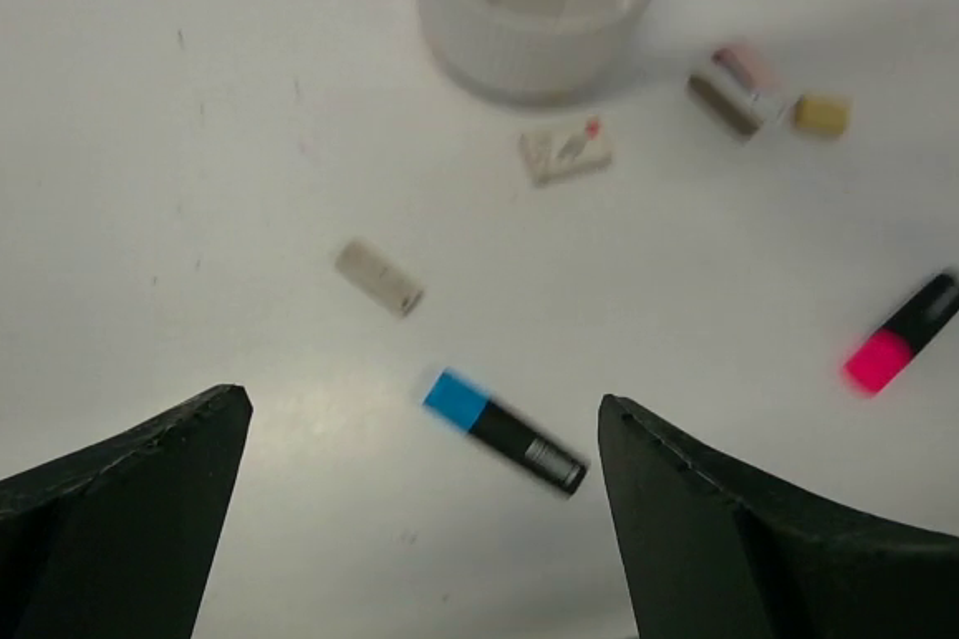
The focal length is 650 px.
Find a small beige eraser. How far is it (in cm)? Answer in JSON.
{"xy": [370, 272], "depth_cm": 40.1}
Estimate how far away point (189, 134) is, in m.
0.420
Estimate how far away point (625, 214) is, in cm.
42.9
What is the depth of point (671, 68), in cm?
45.1
